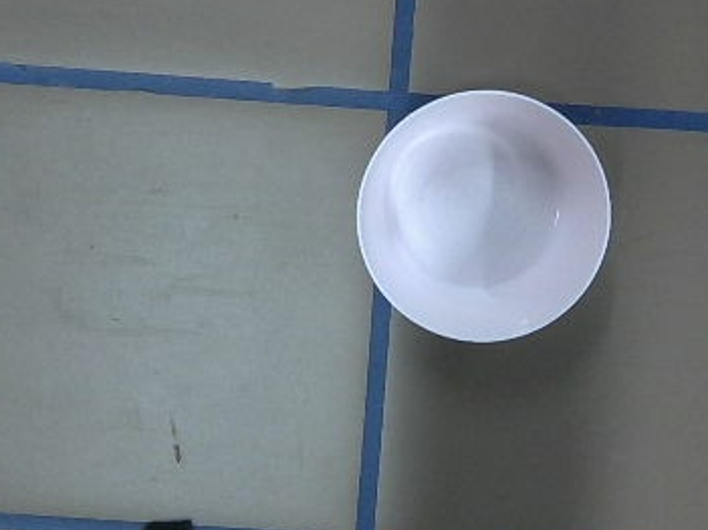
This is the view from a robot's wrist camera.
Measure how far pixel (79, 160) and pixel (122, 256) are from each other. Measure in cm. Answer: 5.4
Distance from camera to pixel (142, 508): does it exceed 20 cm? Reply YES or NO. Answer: YES.
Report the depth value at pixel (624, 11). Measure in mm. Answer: 456
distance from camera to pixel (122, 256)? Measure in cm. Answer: 49.0
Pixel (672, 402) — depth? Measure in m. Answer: 0.492
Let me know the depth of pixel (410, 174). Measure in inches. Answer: 18.6
